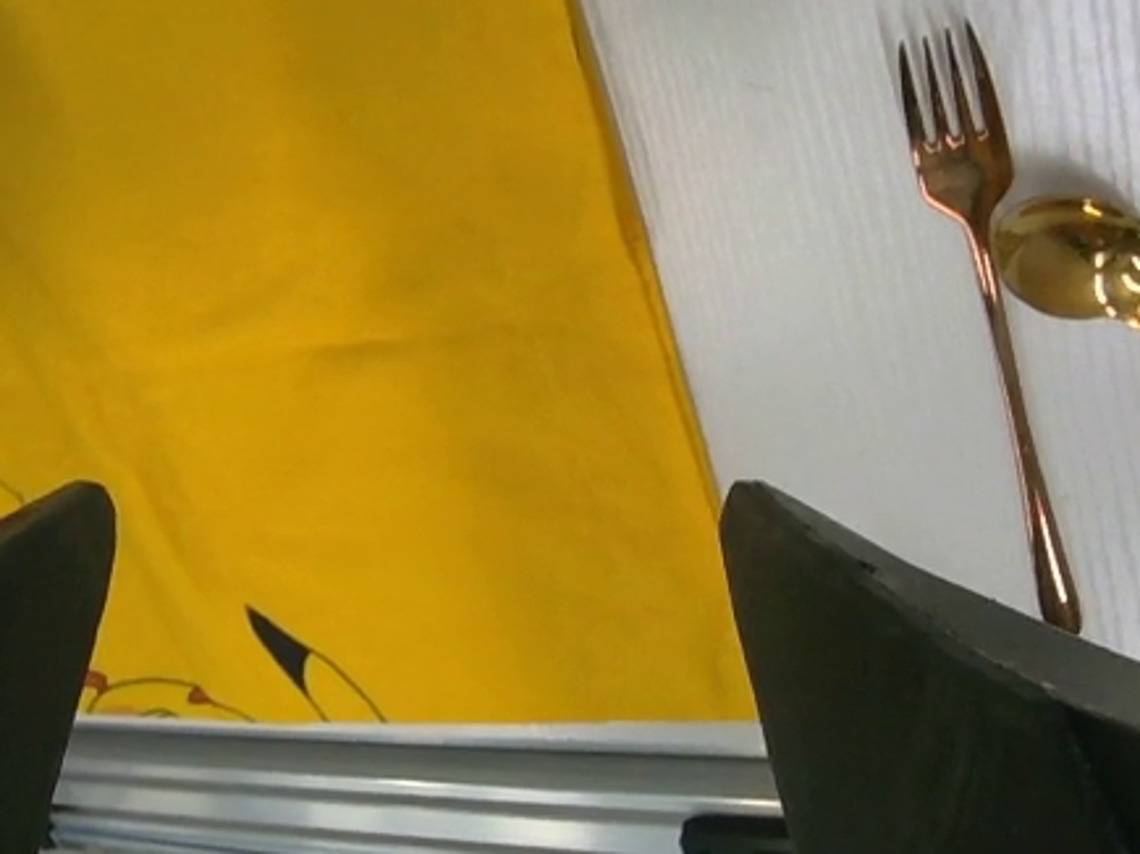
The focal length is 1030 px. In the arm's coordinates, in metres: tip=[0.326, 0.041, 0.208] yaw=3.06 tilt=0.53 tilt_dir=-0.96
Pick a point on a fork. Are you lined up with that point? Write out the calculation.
Fork: pixel (960, 166)
Where the gripper would land: (644, 146)
Error right in the picture ≈ 0.087 m
Error up in the picture ≈ 0.004 m
Picture right, in the arm's axes = (cos(yaw), sin(yaw)) = (cos(3.06), sin(3.06)) = (-0.997, 0.082)
Picture up, in the arm's axes = (-sin(yaw), cos(yaw)) = (-0.082, -0.997)
Move = error right × picture right + error up × picture up = 0.087 × (-0.997, 0.082) + 0.004 × (-0.082, -0.997) = (-0.087, 0.003) m
Target = tip + move = (0.326, 0.041) + (-0.087, 0.003) = (0.239, 0.044) m
Length of the move = √((-0.087)² + 0.003²) = 0.087 m
Lined up (within 0.02 m)? 0.087 ≥ 0.02, so no
